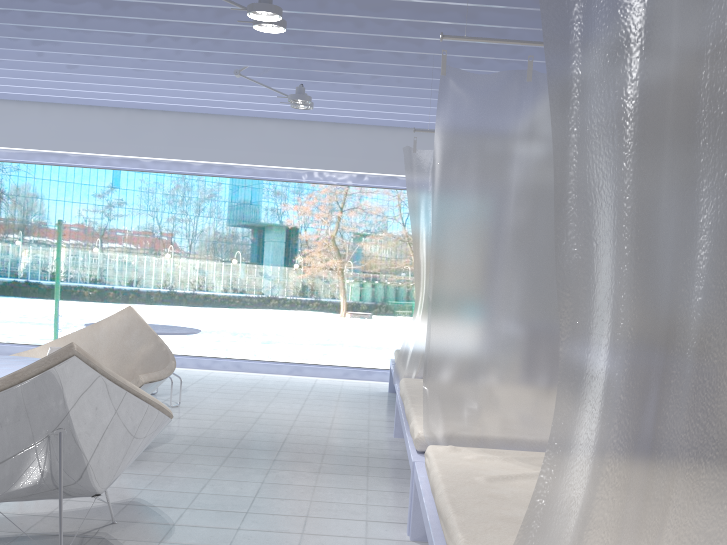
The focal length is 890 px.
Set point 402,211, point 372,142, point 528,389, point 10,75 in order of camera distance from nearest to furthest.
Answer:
point 528,389, point 10,75, point 372,142, point 402,211

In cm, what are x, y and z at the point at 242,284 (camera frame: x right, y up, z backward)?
(-140, -14, -1029)

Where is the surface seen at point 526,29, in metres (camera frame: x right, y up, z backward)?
(0.97, 1.44, -5.32)

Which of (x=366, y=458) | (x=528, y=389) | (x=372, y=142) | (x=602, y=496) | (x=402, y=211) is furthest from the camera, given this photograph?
(x=402, y=211)

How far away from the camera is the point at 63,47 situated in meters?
6.40

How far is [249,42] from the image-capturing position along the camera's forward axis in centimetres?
604

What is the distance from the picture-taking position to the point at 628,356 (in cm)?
124

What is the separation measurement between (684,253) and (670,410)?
0.23m

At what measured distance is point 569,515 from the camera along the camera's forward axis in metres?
1.28

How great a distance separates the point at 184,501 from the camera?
12.4ft

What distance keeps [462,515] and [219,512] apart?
1598 millimetres

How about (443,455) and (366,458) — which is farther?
(366,458)

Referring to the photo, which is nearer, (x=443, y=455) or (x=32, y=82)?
(x=443, y=455)

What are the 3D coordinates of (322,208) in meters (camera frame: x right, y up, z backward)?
(-0.47, 0.74, -10.28)

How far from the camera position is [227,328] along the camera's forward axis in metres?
10.3

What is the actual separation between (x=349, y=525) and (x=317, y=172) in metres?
5.46

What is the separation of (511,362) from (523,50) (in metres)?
2.86

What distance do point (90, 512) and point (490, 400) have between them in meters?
1.66

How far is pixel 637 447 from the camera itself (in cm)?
125

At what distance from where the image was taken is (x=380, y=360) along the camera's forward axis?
1028 centimetres

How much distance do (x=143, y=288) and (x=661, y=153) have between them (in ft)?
31.3

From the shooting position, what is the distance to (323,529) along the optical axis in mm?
3498

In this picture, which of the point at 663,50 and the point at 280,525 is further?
the point at 280,525
